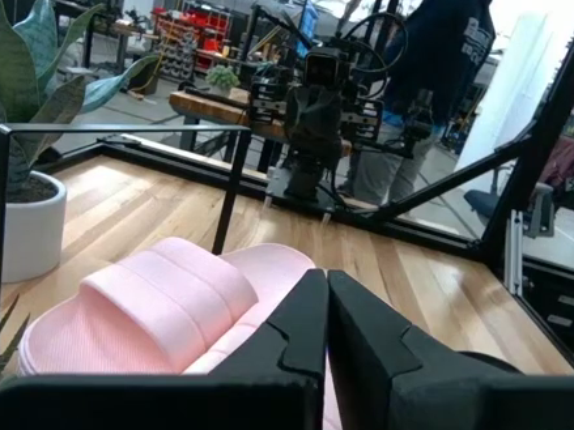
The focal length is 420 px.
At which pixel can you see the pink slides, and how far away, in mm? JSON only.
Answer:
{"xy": [174, 299], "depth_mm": 248}

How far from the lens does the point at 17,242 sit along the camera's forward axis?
0.37 meters

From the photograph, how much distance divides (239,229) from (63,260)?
0.25 metres

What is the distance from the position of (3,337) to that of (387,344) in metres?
0.36

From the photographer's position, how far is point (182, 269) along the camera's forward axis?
27.2 cm

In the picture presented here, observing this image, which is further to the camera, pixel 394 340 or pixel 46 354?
pixel 46 354

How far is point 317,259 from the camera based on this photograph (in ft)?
1.97

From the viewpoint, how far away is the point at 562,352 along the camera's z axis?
0.54m

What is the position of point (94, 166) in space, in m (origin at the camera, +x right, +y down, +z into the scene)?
(-0.320, -0.081, 0.710)

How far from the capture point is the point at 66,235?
48.4cm

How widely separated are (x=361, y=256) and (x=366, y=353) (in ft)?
1.97

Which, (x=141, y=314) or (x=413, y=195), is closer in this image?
(x=141, y=314)

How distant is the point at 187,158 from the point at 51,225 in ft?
1.51

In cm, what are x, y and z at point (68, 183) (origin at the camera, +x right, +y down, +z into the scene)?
(-31.7, -4.5, 61.8)

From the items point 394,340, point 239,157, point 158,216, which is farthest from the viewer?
point 158,216

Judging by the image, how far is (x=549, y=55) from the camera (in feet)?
11.16

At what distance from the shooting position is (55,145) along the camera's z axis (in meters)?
0.68

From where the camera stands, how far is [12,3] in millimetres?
4631
